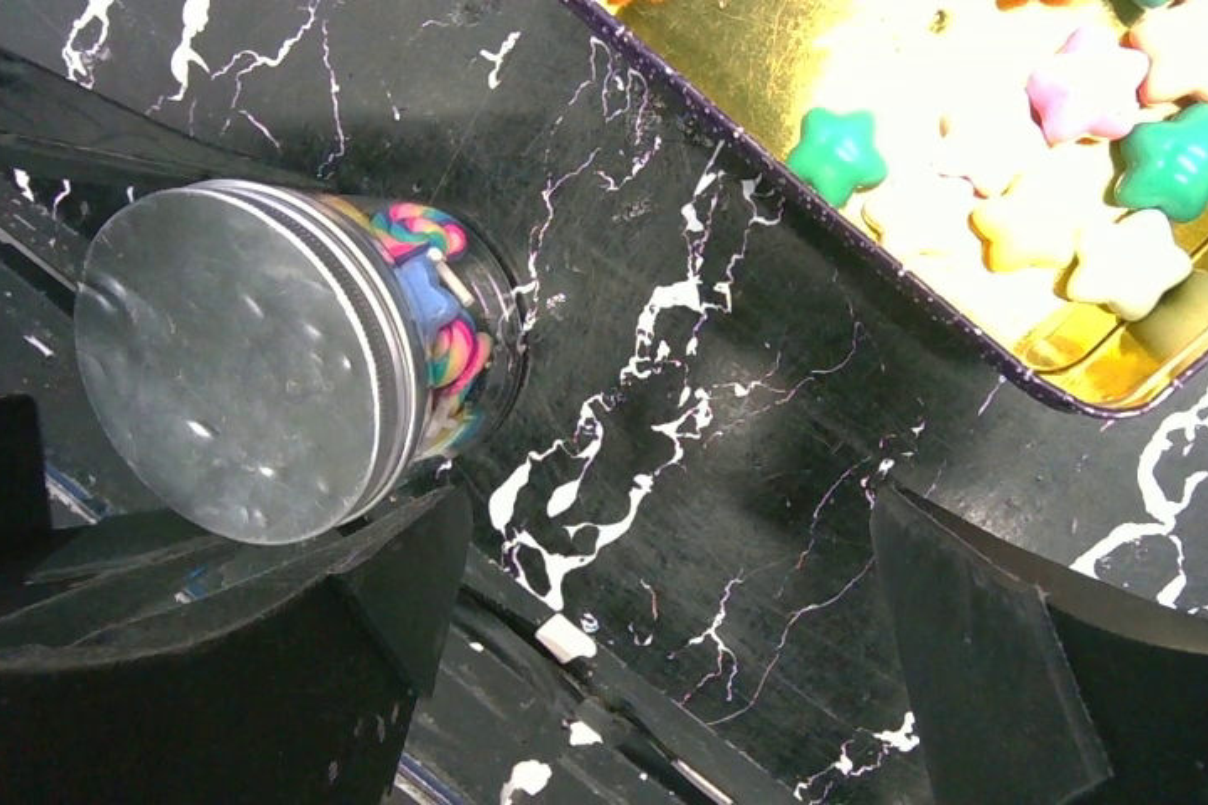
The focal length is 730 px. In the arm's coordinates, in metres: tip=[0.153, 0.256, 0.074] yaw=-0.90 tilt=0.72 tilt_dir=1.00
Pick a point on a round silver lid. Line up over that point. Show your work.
Round silver lid: at (225, 342)
Going straight down, the gripper lands at: (727, 435)
Gap right in the image ≈ -0.099 m
Gap up in the image ≈ 0.031 m
Image right, in the arm's axes = (cos(yaw), sin(yaw)) = (cos(-0.90), sin(-0.90)) = (0.622, -0.783)
Image up, in the arm's axes = (-sin(yaw), cos(yaw)) = (0.783, 0.622)
Move = gap right × image right + gap up × image up = -0.099 × (0.622, -0.783) + 0.031 × (0.783, 0.622) = (-0.037, 0.097) m
Goal = tip + move = (0.153, 0.256) + (-0.037, 0.097) = (0.116, 0.353) m
Length of the move = √((-0.037)² + 0.097²) = 0.104 m
Lined up to begin with (within 0.02 m)? 0.104 ≥ 0.02, so no
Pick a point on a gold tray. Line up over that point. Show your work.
Gold tray: at (779, 57)
Going straight down, the gripper lands at: (727, 435)
Gap right in the image ≈ 0.013 m
Gap up in the image ≈ 0.097 m
Image right, in the arm's axes = (cos(yaw), sin(yaw)) = (cos(-0.90), sin(-0.90)) = (0.622, -0.783)
Image up, in the arm's axes = (-sin(yaw), cos(yaw)) = (0.783, 0.622)
Move = gap right × image right + gap up × image up = 0.013 × (0.622, -0.783) + 0.097 × (0.783, 0.622) = (0.084, 0.050) m
Goal = tip + move = (0.153, 0.256) + (0.084, 0.050) = (0.237, 0.306) m
Length of the move = √(0.084² + 0.050²) = 0.098 m
Lined up to begin with (within 0.02 m)? 0.098 ≥ 0.02, so no
